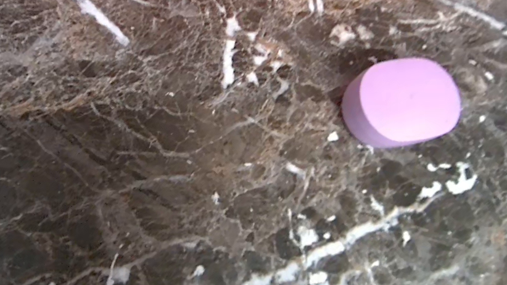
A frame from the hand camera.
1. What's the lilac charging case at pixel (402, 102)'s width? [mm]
Roughly 41 mm.
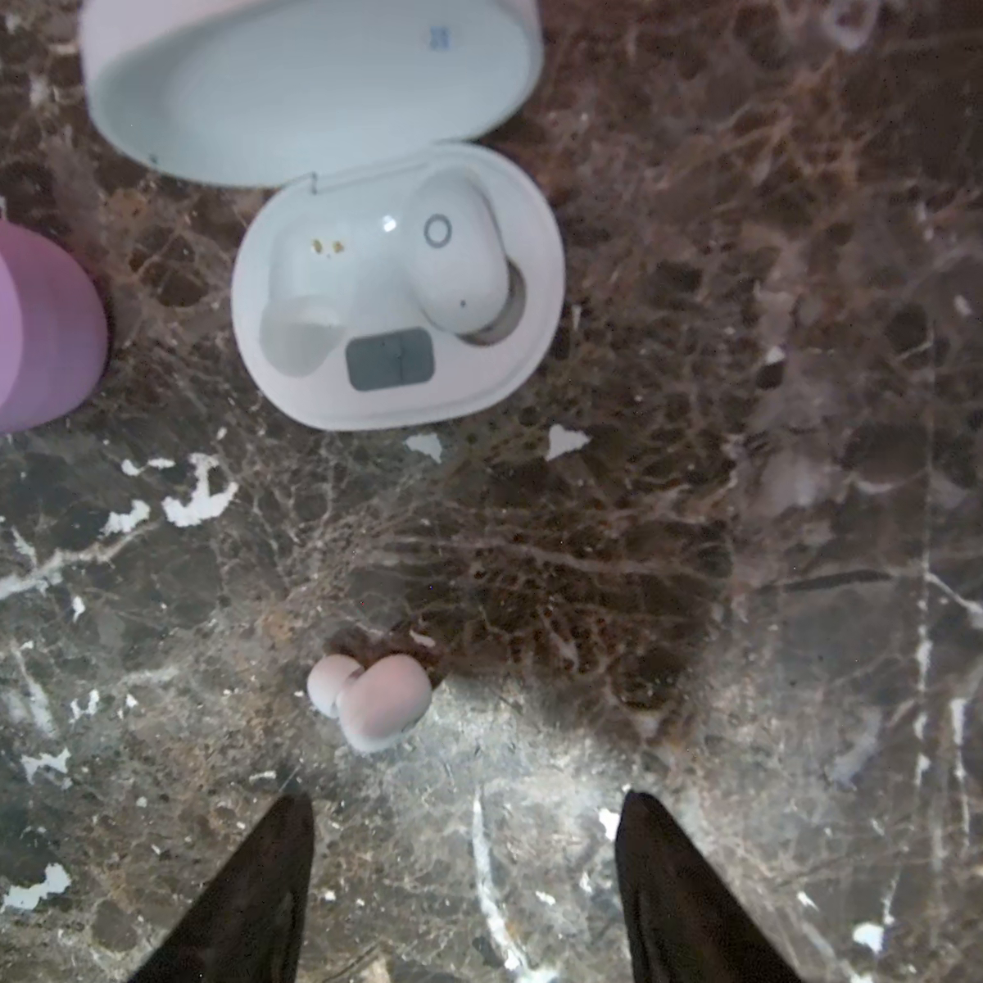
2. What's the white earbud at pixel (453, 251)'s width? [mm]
Roughly 15 mm.
